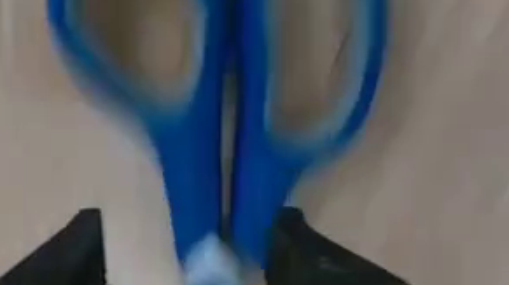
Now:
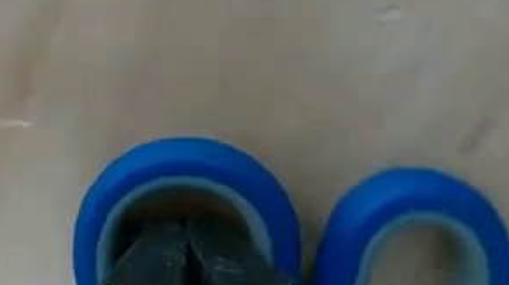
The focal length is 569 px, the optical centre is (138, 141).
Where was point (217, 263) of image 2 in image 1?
on the gripper
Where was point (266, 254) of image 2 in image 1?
on the gripper
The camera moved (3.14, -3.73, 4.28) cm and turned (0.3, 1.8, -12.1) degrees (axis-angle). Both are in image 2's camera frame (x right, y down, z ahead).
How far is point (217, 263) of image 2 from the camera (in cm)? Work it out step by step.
In image 1: it moves with the camera, so can't triangulate
Depth by eye ≈ 8.2 cm
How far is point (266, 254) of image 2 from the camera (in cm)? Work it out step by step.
In image 1: it moves with the camera, so can't triangulate
Depth by eye ≈ 9.1 cm
